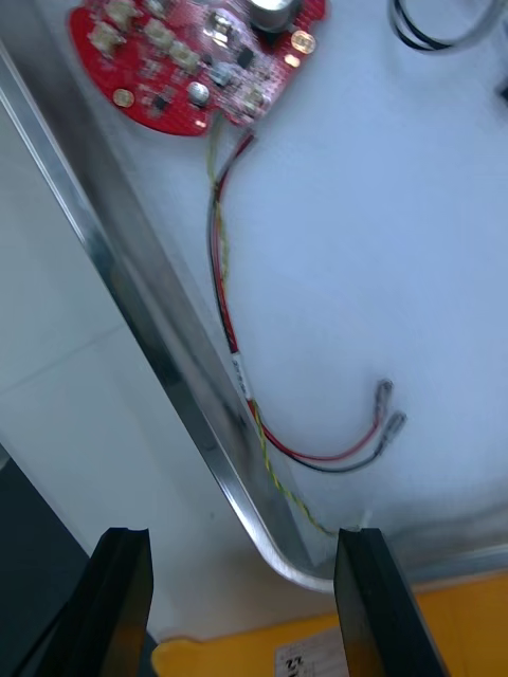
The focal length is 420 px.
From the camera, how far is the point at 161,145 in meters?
0.17

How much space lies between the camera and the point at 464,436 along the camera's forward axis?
190mm

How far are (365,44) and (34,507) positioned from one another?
0.33 m

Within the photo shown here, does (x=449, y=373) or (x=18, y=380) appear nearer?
(x=449, y=373)

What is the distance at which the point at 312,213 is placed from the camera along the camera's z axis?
0.17 meters

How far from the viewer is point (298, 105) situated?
0.523 feet

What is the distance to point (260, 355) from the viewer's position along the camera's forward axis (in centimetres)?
19.7

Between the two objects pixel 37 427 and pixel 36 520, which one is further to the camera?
pixel 36 520

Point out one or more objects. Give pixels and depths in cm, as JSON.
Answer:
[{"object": "circuit board", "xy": [197, 53], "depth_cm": 14.9}]

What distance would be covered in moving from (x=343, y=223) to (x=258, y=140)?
0.156 ft

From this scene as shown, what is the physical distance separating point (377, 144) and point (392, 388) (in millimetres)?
103

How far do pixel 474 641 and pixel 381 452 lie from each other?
9.5 centimetres

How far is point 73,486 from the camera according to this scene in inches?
10.23

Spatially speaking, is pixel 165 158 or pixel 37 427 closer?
pixel 165 158

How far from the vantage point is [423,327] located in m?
0.18

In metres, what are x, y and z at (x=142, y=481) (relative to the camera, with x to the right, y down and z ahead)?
(-0.061, 0.086, 0.248)

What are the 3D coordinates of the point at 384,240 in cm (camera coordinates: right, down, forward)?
(5.7, -4.0, 17.0)

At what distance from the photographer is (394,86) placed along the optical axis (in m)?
0.15
